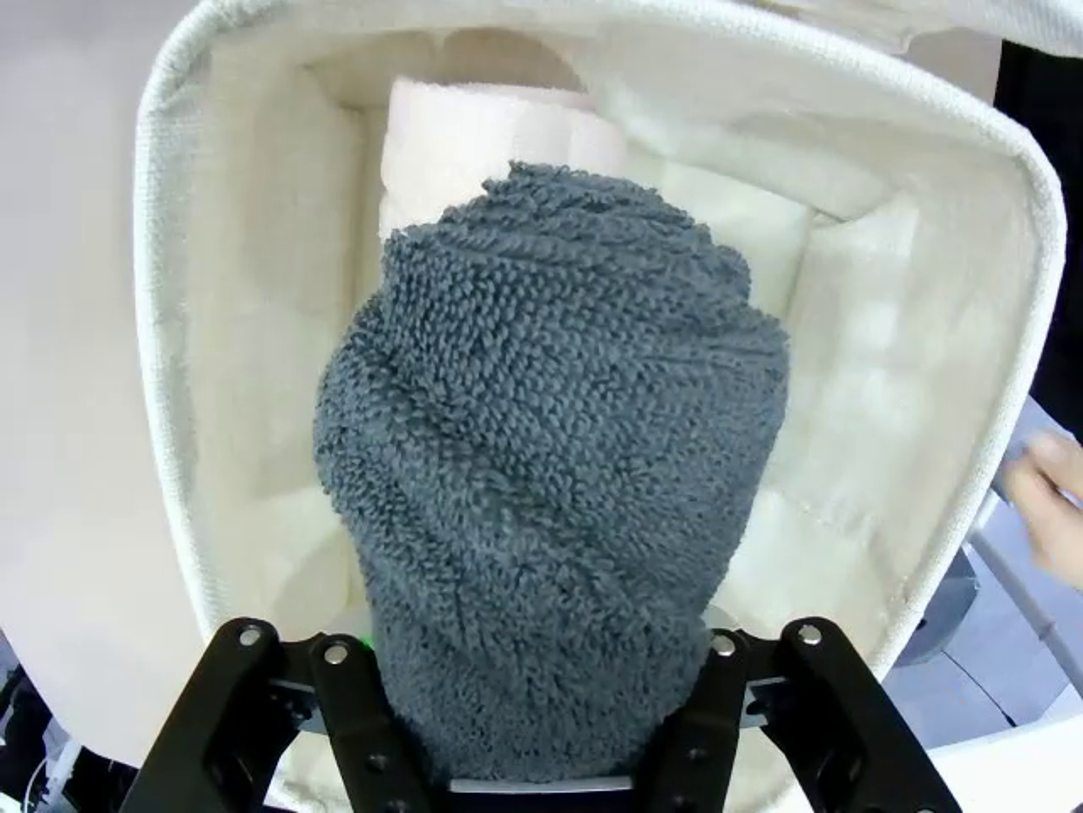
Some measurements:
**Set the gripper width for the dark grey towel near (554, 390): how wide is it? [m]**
0.068 m

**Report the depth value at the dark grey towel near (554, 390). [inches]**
3.2 in

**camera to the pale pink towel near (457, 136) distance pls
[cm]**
14.2 cm

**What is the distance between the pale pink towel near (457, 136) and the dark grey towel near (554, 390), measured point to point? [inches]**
3.7 in

